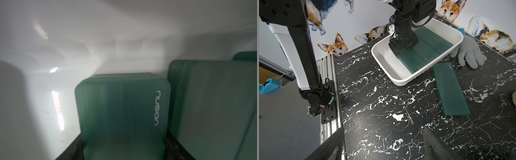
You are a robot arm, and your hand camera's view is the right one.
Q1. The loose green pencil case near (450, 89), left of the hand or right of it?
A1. Right

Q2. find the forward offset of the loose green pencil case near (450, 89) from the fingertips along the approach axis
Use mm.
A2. Approximately 216 millimetres

